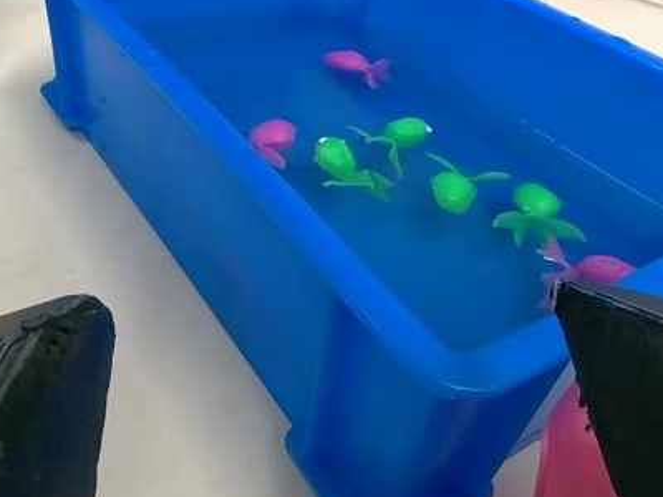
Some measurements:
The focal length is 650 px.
Estimate the distance from the camera to point (x=358, y=144). In cm, please. Digits only. Answer: 31.4
Camera-to-point (x=181, y=116) range, in cm? Digits only. Answer: 19.7
What's the depth to point (x=441, y=353), in cm? Digits only. Answer: 13.3
How far back from the lens is point (x=383, y=292), in cm? Digits only. Answer: 14.4
Estimate the distance from the camera to point (x=609, y=378). In cm, please. Digits only. Answer: 8.7
